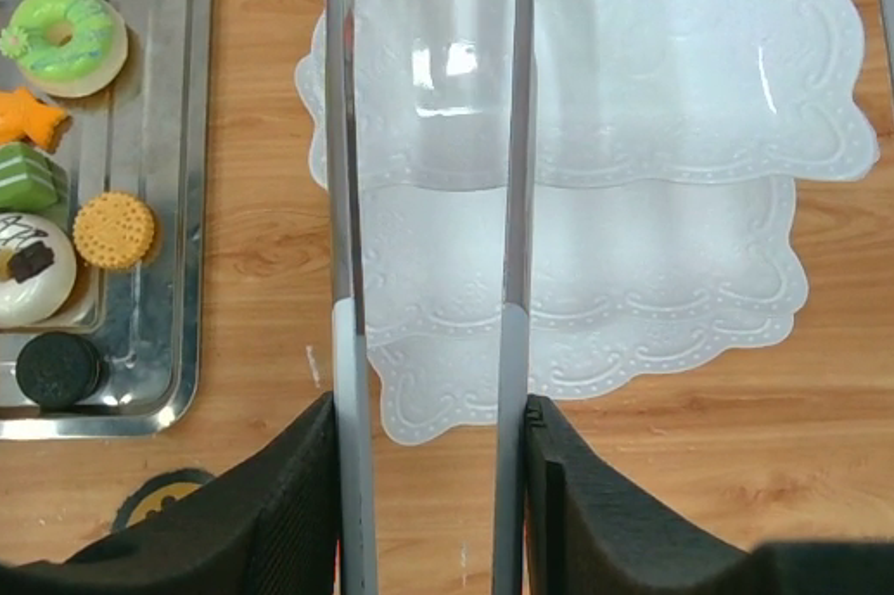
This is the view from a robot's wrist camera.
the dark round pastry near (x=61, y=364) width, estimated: 48 mm
